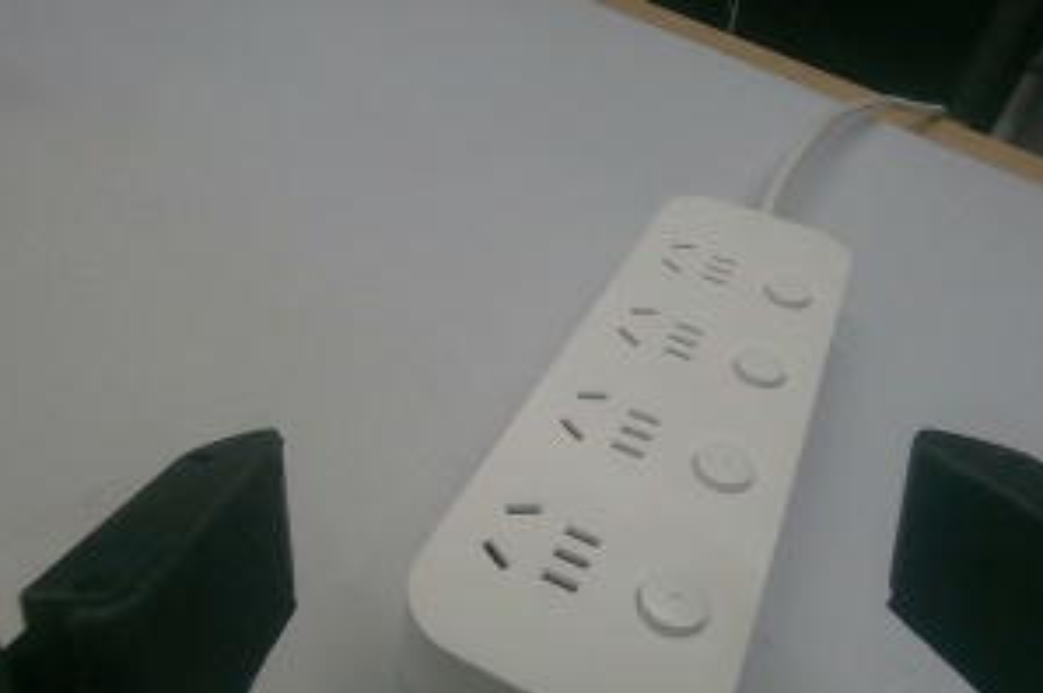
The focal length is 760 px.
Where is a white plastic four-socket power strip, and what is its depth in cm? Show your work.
Position in the image: (638, 502)
Opposite edges: (519, 409), (790, 483)
Apparent size = sqrt((790 - 519)**2 + (483 - 409)**2) = 281 px
Actual size ~ 6.6 cm
Distance = focal length * actual size / apparent size = 760 * 6.6 / 281 = 17.9 cm
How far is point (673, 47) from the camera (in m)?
0.479
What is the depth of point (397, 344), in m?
0.247
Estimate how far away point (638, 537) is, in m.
0.163
